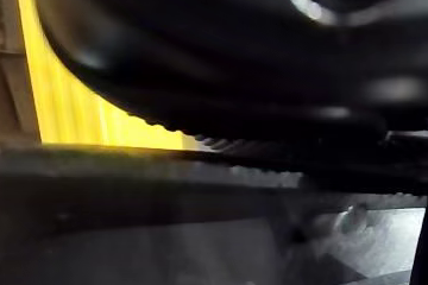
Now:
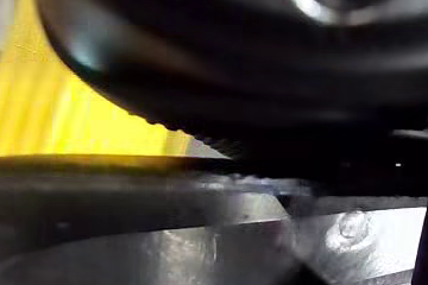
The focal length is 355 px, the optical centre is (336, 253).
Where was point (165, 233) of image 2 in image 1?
moved
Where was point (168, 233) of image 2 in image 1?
moved
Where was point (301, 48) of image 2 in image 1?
on the gripper
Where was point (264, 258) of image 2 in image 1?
moved
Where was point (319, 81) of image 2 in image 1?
on the gripper
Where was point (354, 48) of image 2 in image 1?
on the gripper
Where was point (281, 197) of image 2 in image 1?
moved
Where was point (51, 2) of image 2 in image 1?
on the gripper
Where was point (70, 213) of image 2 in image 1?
on the gripper
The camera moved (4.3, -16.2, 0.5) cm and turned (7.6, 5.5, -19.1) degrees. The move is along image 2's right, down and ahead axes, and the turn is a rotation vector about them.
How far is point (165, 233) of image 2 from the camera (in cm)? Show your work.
Same point in image 1: it moved, so can't triangulate
Estimated depth ≈ 7.4 cm
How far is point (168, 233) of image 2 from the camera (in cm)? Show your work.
Same point in image 1: it moved, so can't triangulate
Estimated depth ≈ 7.4 cm
